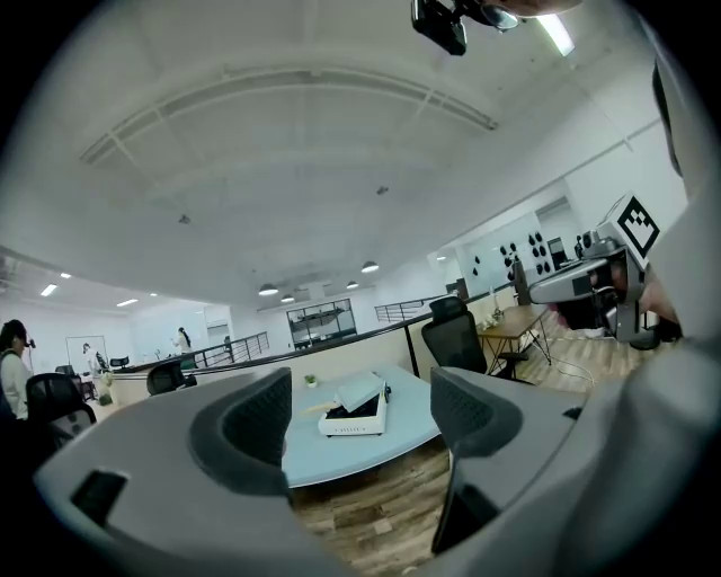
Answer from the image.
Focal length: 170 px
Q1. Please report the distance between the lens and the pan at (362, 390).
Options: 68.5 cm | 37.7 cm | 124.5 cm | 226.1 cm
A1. 68.5 cm

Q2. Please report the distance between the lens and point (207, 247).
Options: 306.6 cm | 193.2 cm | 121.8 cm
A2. 306.6 cm

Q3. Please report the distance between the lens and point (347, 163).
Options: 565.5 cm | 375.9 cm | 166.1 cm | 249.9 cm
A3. 249.9 cm

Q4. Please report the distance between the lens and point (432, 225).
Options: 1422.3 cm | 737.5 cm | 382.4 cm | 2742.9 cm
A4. 382.4 cm

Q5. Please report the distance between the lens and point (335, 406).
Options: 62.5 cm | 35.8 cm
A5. 62.5 cm

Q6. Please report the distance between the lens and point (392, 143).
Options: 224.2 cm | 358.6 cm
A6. 224.2 cm

